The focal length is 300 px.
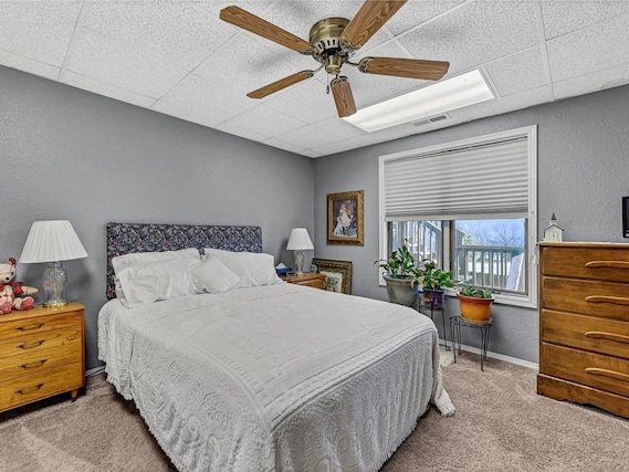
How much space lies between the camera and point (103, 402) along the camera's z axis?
224cm

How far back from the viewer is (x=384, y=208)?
4.09 m

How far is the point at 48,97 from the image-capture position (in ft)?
8.06

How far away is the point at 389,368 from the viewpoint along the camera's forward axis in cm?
164

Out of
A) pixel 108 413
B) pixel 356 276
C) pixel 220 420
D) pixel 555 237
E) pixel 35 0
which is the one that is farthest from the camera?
pixel 356 276

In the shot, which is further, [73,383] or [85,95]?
[85,95]

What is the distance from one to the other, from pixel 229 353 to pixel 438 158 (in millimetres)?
3231

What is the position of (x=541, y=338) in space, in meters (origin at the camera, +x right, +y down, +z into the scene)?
(1.84, 0.84, 2.46)

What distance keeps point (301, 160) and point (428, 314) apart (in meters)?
2.91

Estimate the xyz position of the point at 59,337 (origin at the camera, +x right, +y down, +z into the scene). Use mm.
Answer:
(-1892, 753, 2186)

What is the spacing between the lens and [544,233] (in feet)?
9.21

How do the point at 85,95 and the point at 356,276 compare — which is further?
the point at 356,276

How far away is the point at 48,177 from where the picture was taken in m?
2.46

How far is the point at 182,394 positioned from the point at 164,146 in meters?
2.62

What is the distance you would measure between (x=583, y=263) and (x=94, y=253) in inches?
160

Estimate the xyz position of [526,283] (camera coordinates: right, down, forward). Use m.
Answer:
(2.16, 0.48, 3.07)

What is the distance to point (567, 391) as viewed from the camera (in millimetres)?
2333

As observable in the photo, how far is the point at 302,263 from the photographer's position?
430 cm

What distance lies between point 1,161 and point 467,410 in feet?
13.1

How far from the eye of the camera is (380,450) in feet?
5.21

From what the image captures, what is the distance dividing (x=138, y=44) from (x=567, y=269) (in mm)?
3508

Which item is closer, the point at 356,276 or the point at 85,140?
the point at 85,140

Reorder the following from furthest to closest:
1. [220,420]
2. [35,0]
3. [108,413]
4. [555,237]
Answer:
[555,237], [108,413], [35,0], [220,420]
